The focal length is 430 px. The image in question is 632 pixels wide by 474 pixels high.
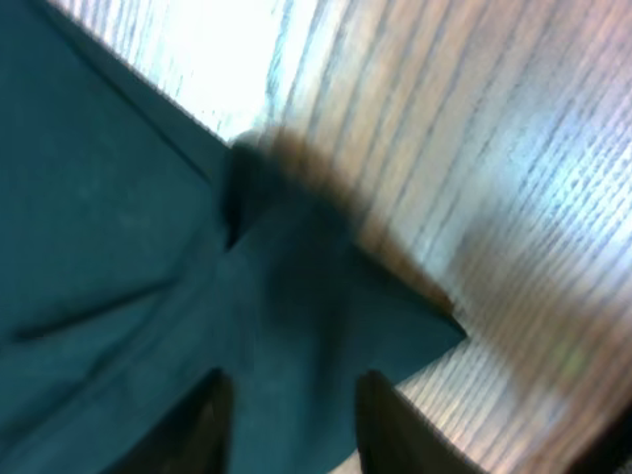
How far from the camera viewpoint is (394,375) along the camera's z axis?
0.198 meters

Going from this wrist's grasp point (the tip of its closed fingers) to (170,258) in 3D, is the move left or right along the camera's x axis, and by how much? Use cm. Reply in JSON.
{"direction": "left", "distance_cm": 5.9}

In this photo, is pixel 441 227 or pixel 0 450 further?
pixel 0 450

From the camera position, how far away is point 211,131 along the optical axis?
0.544 ft

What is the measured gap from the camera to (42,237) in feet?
0.608

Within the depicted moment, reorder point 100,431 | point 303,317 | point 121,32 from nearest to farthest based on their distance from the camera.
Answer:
point 121,32, point 303,317, point 100,431

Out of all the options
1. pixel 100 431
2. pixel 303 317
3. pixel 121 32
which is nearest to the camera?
pixel 121 32

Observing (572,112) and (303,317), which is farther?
(303,317)

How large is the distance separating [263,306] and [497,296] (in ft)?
0.325

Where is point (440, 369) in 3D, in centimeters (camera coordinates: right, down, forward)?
(5.6, 6.0, 19.8)

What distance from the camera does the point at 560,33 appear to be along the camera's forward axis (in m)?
0.148

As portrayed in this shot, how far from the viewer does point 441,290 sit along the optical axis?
0.184 meters

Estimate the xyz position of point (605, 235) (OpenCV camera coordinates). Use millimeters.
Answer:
(112, -1, 171)

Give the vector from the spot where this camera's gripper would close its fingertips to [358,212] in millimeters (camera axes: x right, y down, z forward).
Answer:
(23, -44, 79)

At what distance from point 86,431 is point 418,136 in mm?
223

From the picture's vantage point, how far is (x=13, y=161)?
0.174 meters

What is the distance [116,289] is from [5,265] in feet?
0.179

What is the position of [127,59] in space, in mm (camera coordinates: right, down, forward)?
(-72, -68, 158)

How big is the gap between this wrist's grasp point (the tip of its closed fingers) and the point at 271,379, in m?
0.111

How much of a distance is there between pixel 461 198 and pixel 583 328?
0.080 metres

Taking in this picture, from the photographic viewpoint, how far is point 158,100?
163 millimetres

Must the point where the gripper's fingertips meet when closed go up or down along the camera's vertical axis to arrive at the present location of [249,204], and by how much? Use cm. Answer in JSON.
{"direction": "up", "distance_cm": 4.8}

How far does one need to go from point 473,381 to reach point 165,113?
0.177 metres

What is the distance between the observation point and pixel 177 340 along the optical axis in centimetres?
19.8

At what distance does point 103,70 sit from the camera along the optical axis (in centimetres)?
16.0

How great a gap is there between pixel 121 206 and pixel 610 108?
0.627 feet
